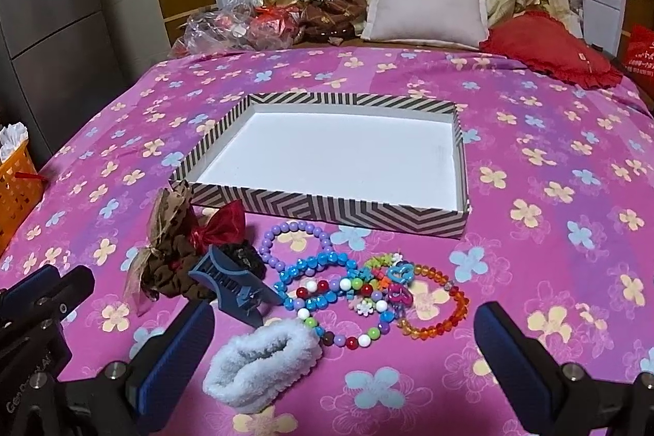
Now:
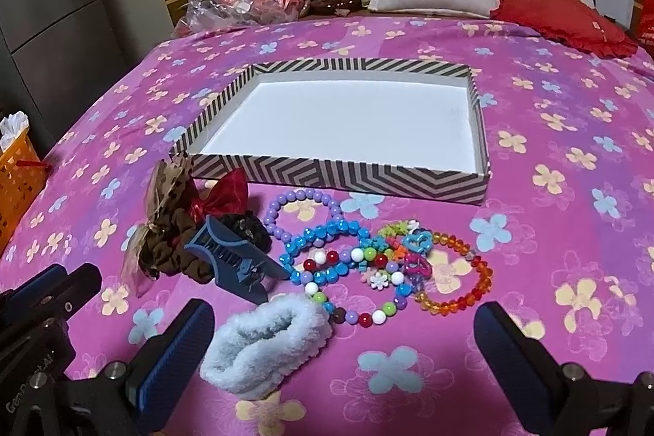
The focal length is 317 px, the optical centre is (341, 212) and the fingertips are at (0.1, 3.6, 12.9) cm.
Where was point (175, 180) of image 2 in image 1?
[177, 208]
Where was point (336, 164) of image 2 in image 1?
[327, 200]
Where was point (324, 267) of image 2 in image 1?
[315, 294]
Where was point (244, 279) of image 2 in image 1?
[243, 304]
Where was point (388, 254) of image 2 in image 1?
[373, 284]
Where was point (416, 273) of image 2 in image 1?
[399, 302]
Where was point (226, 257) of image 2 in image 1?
[225, 282]
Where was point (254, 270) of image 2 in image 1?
[252, 296]
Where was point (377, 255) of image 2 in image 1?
[363, 284]
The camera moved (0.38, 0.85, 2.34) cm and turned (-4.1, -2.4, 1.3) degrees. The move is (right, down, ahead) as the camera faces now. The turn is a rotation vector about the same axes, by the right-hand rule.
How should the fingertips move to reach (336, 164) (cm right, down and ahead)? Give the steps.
Match in image 1: (327, 200)
Lens distortion: small
With the camera's turn undone = (327, 200) rotated by (4.1, 2.4, -1.3) degrees = (340, 177)
Parallax in y = 177 - 164 = 13 px
Pixels from centre = 177 - 212 = -35 px
Depth = (focal length * move down - pixels from centre * move ahead) / parallax = (317 * 0.85 - (-35) * 2.34) / 13 = (269.45 - (-81.9)) / 13 = 351.35 / 13 = 27.0 cm
Right of the camera = (x - centre x) * depth / focal length = (336 - 341) * 27.0 / 317 = -0.4 cm
Down from the camera = (y - centre y) * depth / focal length = (164 - 212) * 27.0 / 317 = -4.1 cm
Offset = (right, down, depth) - fingertips = (-0.4, -4.1, 27.0) - (0.1, 3.6, 12.9) = (-0.5, -7.7, 14.1) cm
Between the fingers? no
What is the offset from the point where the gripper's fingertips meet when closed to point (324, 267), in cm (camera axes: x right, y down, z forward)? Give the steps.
Match in image 1: (315, 294)
Lens distortion: small
With the camera's turn undone = (315, 294) rotated by (4.1, 2.4, -1.3) degrees = (330, 270)
Parallax in x = 330 - 324 = 6 px, too small to triangulate
Depth ≈ 23.3 cm
Right of the camera = (x - centre x) * depth / focal length = (324 - 341) * 23.3 / 317 = -1.2 cm
Down from the camera = (y - centre y) * depth / focal length = (267 - 212) * 23.3 / 317 = 4.0 cm
Offset = (right, down, depth) - fingertips = (-1.2, 4.0, 23.3) - (0.1, 3.6, 12.9) = (-1.3, 0.4, 10.4) cm
Between the fingers? no
